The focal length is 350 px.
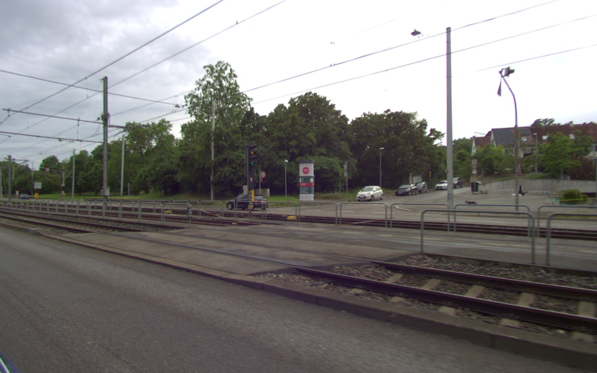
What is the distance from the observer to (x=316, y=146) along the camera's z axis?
163 ft

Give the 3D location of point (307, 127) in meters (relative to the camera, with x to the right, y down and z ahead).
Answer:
(1.32, -8.37, 51.08)

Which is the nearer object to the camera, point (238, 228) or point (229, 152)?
point (238, 228)

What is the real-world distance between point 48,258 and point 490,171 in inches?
2904

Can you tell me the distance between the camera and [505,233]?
1142cm

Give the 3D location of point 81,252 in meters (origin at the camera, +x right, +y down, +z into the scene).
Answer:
(-5.86, 1.74, 9.06)

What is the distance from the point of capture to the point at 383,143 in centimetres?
5401

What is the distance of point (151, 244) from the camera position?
32.2 ft

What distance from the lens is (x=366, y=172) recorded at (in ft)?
193

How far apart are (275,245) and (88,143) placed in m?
25.9

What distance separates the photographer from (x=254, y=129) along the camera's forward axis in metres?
47.2

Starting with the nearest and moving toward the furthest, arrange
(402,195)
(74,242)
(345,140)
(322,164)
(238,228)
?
(74,242)
(238,228)
(322,164)
(402,195)
(345,140)

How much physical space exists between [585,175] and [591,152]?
42.7 ft

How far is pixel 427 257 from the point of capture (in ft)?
24.2

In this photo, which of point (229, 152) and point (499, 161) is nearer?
point (229, 152)

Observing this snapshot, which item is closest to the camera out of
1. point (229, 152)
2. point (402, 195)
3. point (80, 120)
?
point (80, 120)

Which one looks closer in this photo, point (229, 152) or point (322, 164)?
point (229, 152)

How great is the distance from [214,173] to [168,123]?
133 feet

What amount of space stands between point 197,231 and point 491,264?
9339 millimetres

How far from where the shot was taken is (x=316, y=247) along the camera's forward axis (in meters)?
8.80

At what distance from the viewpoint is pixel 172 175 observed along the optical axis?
4769cm

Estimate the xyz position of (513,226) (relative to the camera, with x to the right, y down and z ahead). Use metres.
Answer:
(9.00, 1.63, 15.10)

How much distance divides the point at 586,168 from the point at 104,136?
67.2m
